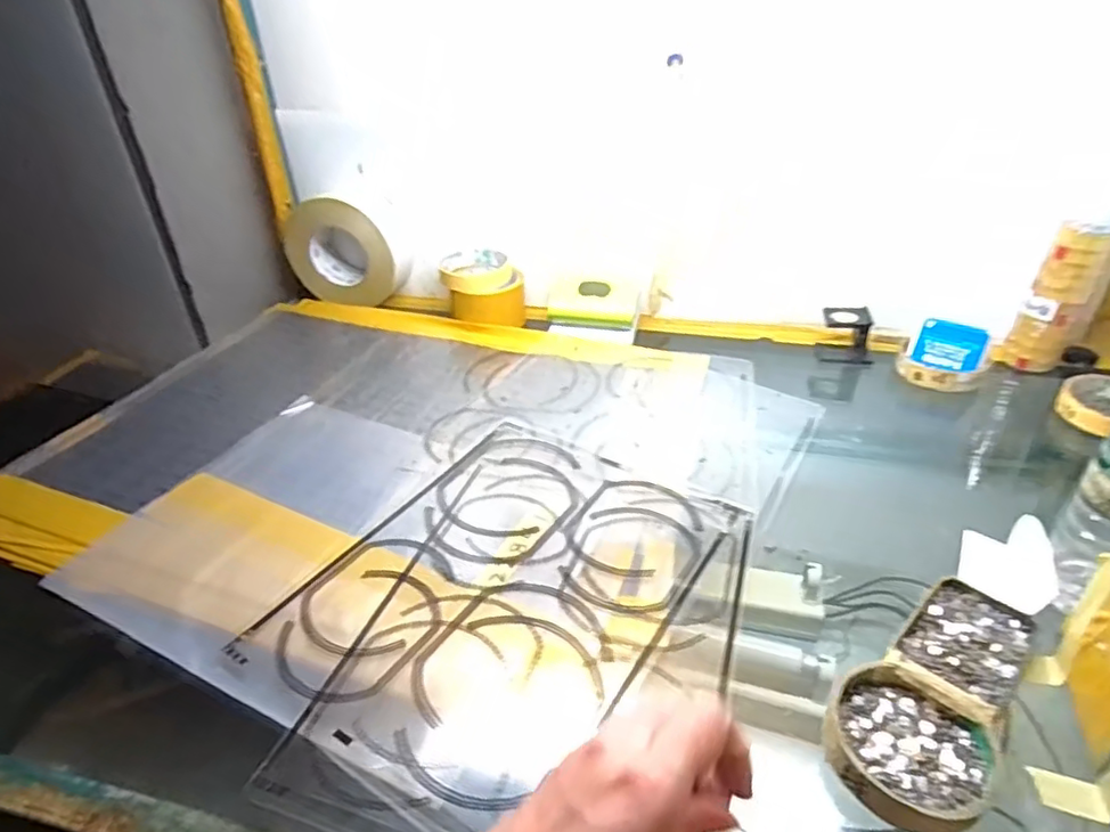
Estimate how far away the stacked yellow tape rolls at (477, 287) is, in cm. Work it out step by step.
Endpoints: (440, 280), (524, 280)
True size ≈ 9.9 cm
Apparent size = 524 - 440 = 84 px
Focal length ≈ 660 px
Depth = focal length · true size / apparent size = 660 · 9.9 / 84 = 77.8 cm
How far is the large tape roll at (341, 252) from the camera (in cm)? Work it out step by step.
Endpoints: (283, 251), (393, 251)
True size ≈ 13.7 cm
Apparent size = 393 - 283 = 110 px
Depth = focal length · true size / apparent size = 660 · 13.7 / 110 = 82.2 cm
